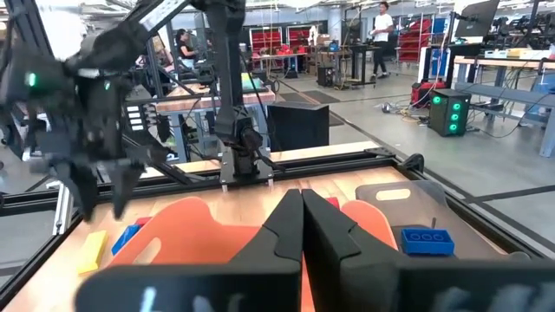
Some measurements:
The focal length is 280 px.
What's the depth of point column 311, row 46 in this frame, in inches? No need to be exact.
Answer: Approx. 200in.
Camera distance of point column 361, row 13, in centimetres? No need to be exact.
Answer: Approx. 483cm.
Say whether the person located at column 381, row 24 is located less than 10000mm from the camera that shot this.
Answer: Yes.
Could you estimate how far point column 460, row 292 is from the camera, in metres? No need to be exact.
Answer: Approx. 0.03m.
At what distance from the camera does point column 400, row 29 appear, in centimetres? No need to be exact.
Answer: Approx. 491cm.
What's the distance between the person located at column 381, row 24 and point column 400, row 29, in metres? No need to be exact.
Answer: Approx. 0.41m.
